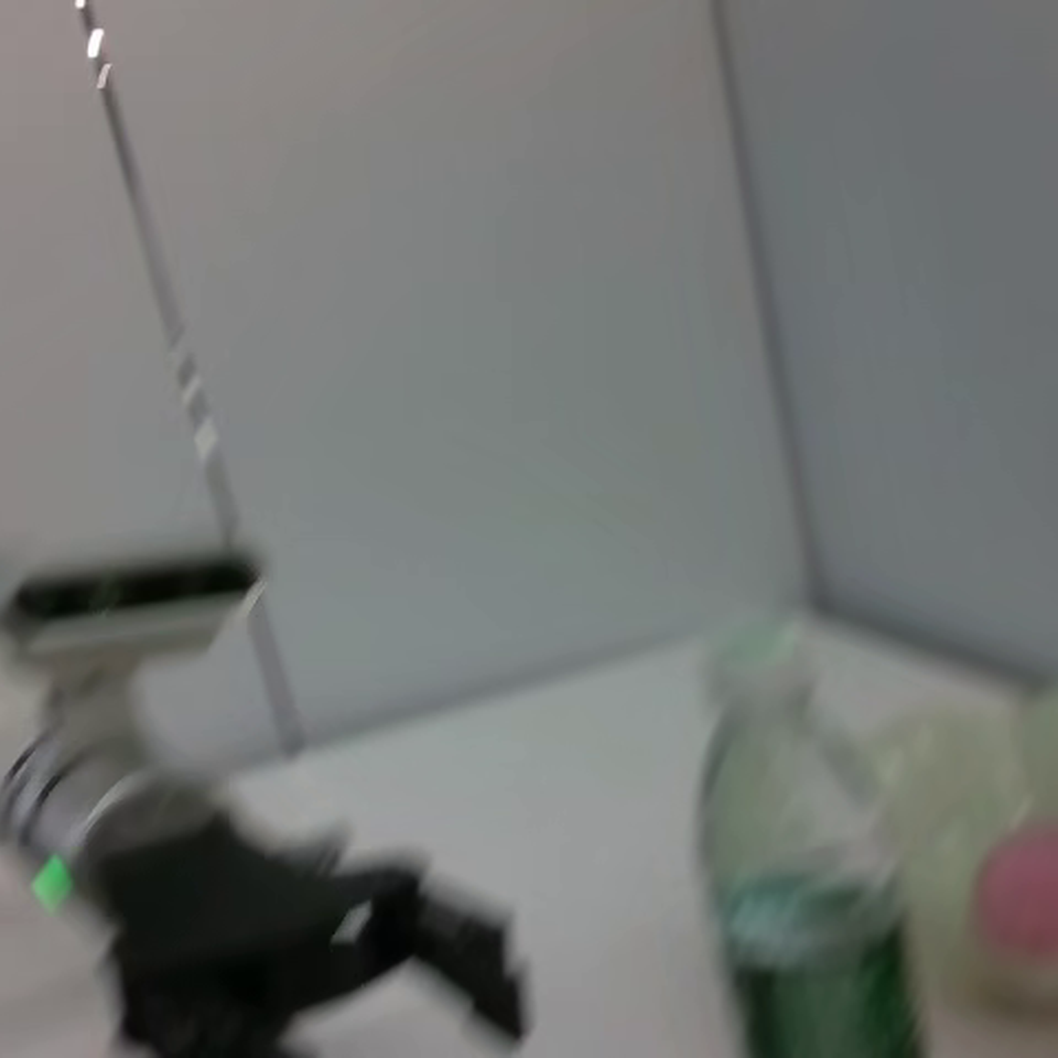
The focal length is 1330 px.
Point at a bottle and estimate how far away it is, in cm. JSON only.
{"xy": [799, 860], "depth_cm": 39.5}
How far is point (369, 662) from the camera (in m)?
0.922
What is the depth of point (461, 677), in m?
0.943
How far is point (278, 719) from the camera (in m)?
0.907
